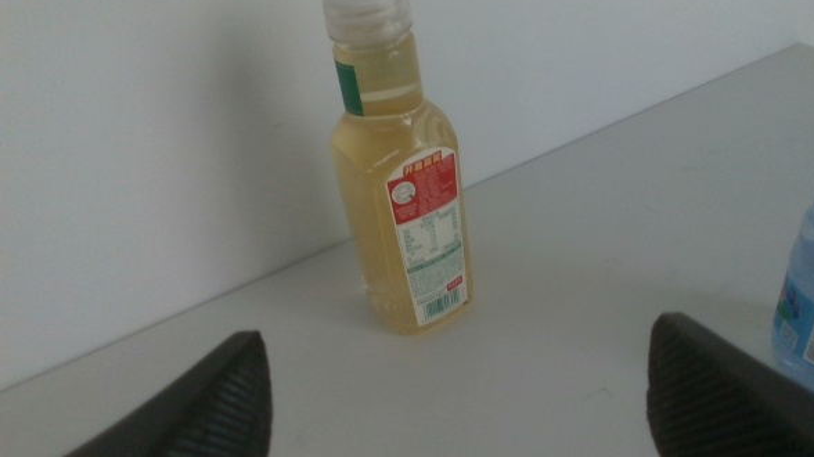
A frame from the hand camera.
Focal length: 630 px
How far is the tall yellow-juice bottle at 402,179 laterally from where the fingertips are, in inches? 1.0 inches to the left
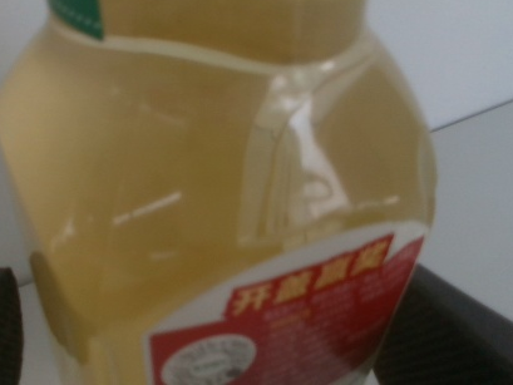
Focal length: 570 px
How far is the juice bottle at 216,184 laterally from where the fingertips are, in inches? 0.4 inches to the right
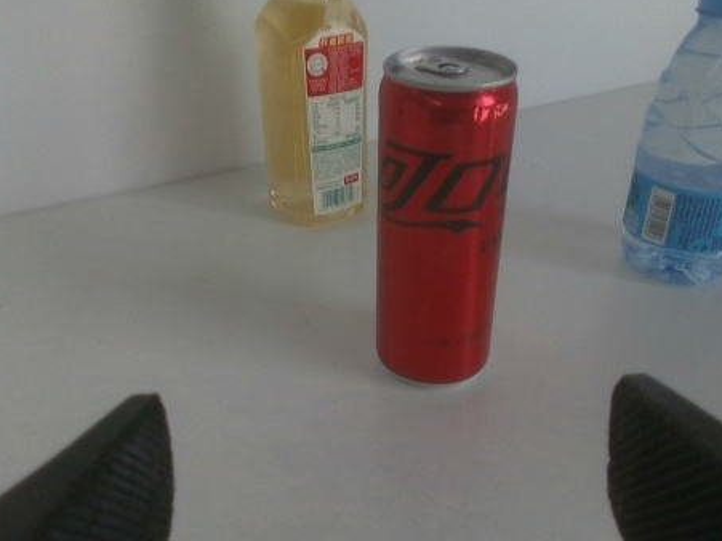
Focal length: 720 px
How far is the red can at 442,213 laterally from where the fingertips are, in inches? 1.0 inches to the right
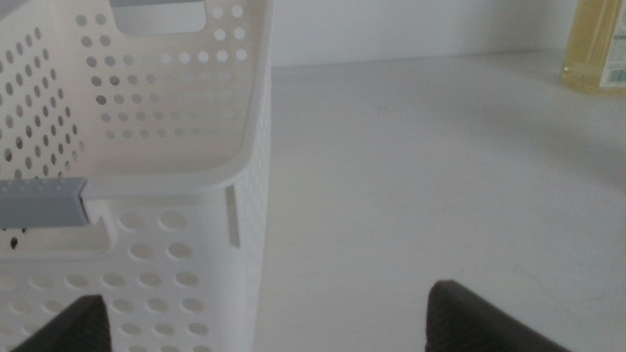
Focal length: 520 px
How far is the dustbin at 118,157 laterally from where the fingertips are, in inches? 4.8 inches to the left
